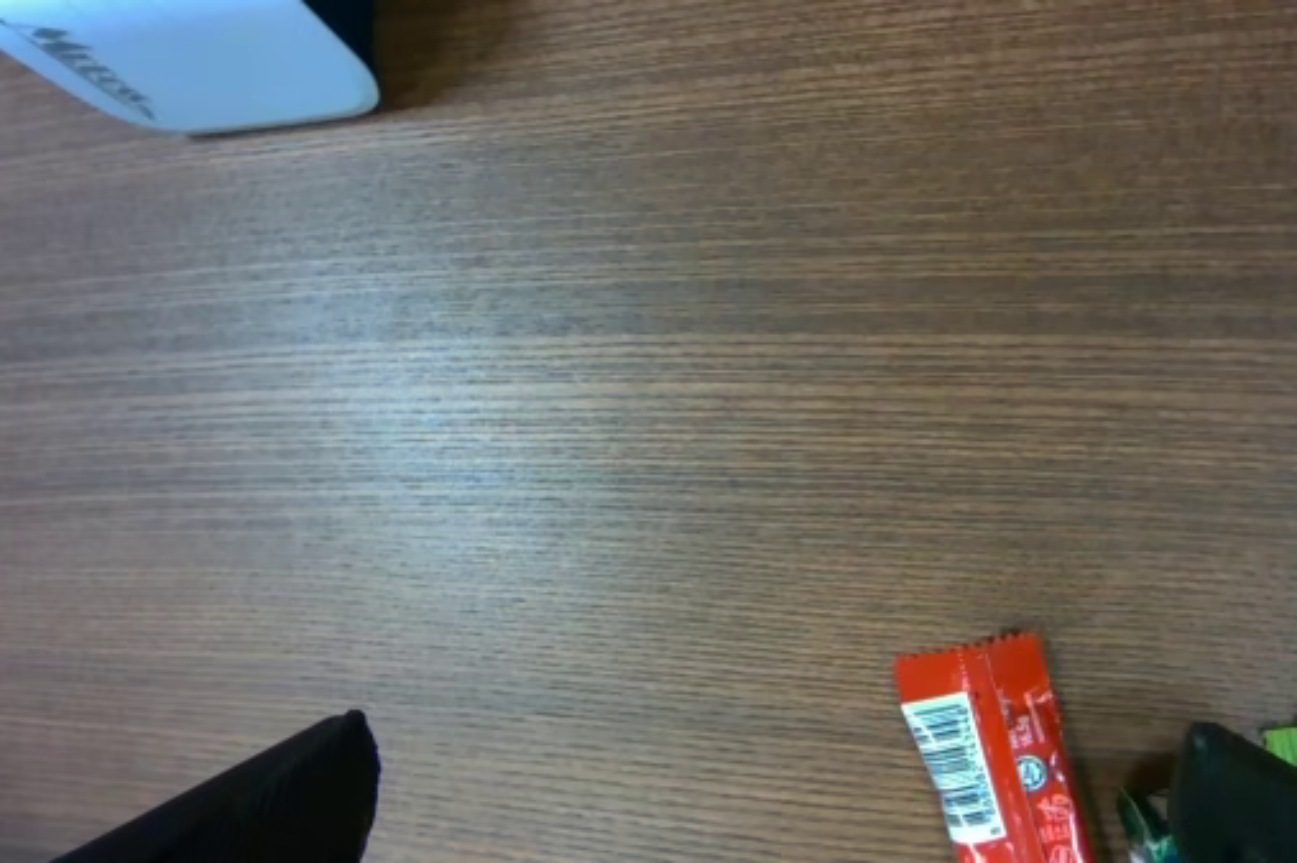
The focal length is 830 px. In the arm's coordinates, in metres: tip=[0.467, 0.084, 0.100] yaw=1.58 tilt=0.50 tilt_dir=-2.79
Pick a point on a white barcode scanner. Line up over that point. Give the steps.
White barcode scanner: at (182, 65)
Going straight down, the gripper lands at: (854, 618)
Error right in the image ≈ -0.170 m
Error up in the image ≈ 0.139 m
Image right, in the arm's axes = (cos(yaw), sin(yaw)) = (cos(1.58), sin(1.58)) = (-0.009, 1.000)
Image up, in the arm's axes = (-sin(yaw), cos(yaw)) = (-1.000, -0.009)
Move = error right × image right + error up × image up = -0.170 × (-0.009, 1.000) + 0.139 × (-1.000, -0.009) = (-0.137, -0.171) m
Goal = tip + move = (0.467, 0.084) + (-0.137, -0.171) = (0.330, -0.087) m
Distance to move = √((-0.137)² + (-0.171)²) = 0.219 m
Lined up before the move (within 0.02 m)? 0.219 ≥ 0.02, so no
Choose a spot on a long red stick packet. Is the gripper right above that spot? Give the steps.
Long red stick packet: at (976, 688)
Going straight down, the gripper lands at: (854, 618)
Error right in the image ≈ 0.029 m
Error up in the image ≈ -0.014 m
Image right, in the arm's axes = (cos(yaw), sin(yaw)) = (cos(1.58), sin(1.58)) = (-0.009, 1.000)
Image up, in the arm's axes = (-sin(yaw), cos(yaw)) = (-1.000, -0.009)
Move = error right × image right + error up × image up = 0.029 × (-0.009, 1.000) + (-0.014) × (-1.000, -0.009) = (0.014, 0.029) m
Goal = tip + move = (0.467, 0.084) + (0.014, 0.029) = (0.481, 0.113) m
Distance to move = √(0.014² + 0.029²) = 0.032 m
Lined up (within 0.02 m)? 0.032 ≥ 0.02, so no
